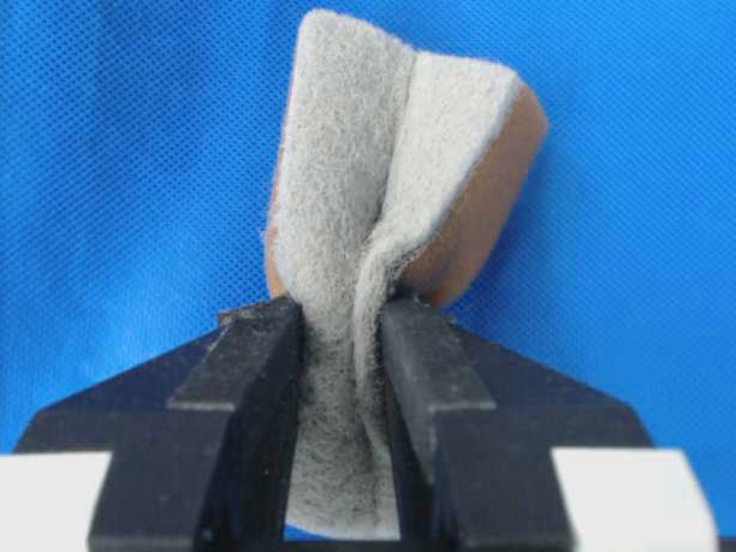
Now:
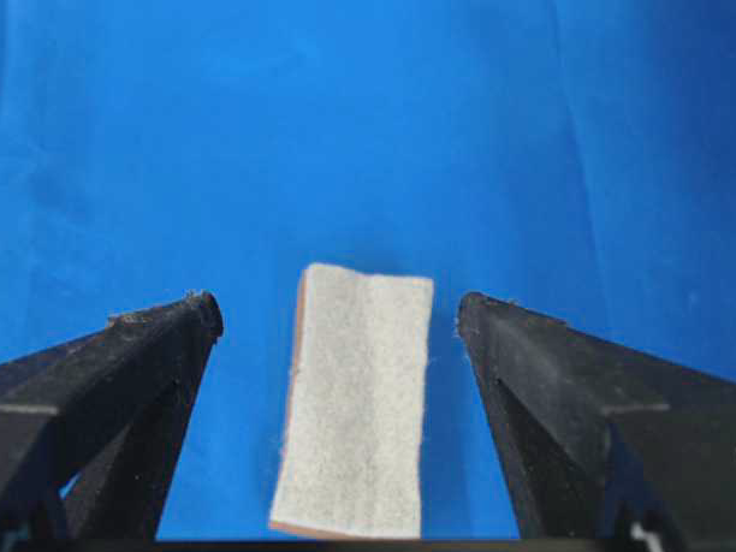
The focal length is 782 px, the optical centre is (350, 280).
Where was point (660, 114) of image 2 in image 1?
out of view
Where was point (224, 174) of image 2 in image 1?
out of view
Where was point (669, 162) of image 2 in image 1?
out of view
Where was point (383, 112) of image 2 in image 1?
out of view
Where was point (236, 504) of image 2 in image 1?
hidden
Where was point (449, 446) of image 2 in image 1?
out of view
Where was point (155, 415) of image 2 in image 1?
on the gripper
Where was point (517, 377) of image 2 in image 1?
on the gripper
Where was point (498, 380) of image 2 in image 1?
on the gripper
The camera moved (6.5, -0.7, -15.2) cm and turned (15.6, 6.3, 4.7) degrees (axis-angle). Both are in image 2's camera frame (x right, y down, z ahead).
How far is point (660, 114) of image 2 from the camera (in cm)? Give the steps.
In image 1: out of view, so can't triangulate
Estimated depth ≈ 41.0 cm
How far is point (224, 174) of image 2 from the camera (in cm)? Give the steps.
In image 1: out of view, so can't triangulate
Estimated depth ≈ 37.2 cm
